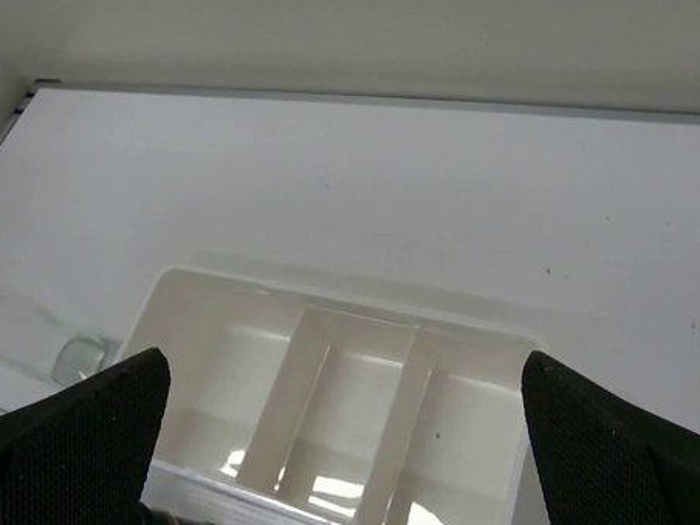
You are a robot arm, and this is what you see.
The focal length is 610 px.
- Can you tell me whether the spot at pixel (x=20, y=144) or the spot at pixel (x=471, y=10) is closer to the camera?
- The spot at pixel (x=471, y=10) is closest.
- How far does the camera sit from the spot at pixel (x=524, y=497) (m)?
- 0.395 metres.
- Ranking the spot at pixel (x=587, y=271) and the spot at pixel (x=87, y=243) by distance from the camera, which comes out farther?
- The spot at pixel (x=87, y=243) is farther.
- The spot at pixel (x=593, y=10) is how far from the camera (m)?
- The camera is 0.468 metres from the spot at pixel (x=593, y=10).
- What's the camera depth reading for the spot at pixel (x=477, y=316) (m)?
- The depth is 0.470 metres.
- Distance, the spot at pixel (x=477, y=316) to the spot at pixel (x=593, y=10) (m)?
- I get 0.253 metres.
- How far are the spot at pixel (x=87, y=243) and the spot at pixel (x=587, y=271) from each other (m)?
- 0.493 metres
